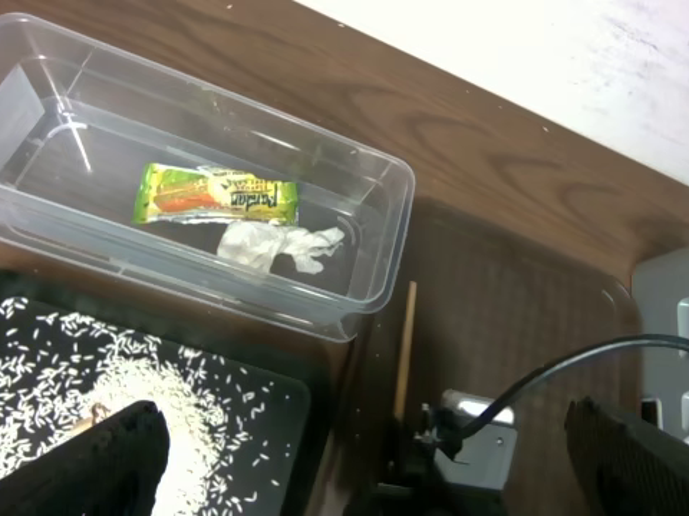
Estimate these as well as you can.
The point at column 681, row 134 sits 55 centimetres from the camera.
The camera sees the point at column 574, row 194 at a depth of 55 centimetres.
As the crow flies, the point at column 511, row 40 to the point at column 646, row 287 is 32 centimetres.
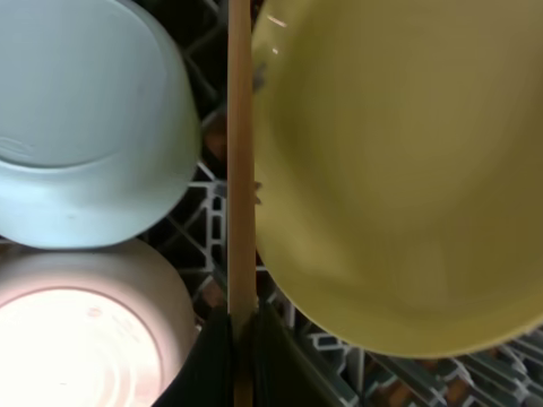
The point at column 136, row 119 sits 13 centimetres from the camera.
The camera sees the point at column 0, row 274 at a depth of 14 centimetres.
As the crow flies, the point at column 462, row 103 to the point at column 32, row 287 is 18 centimetres.
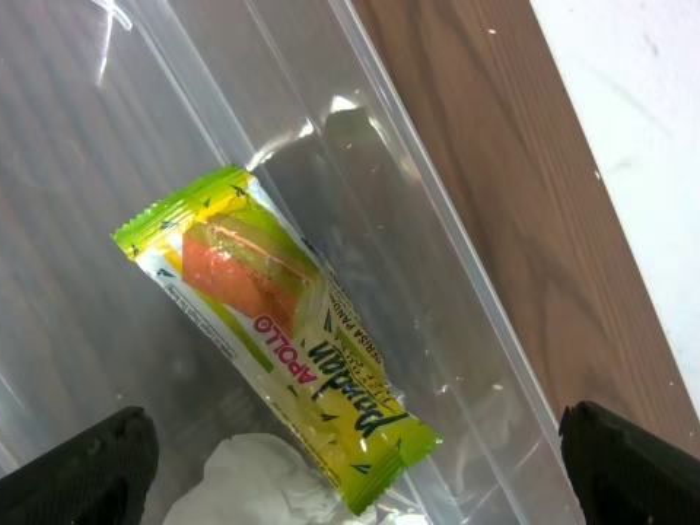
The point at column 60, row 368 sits 16 centimetres from the camera.
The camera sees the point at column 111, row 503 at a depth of 8 centimetres.
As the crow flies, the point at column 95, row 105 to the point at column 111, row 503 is 15 centimetres.
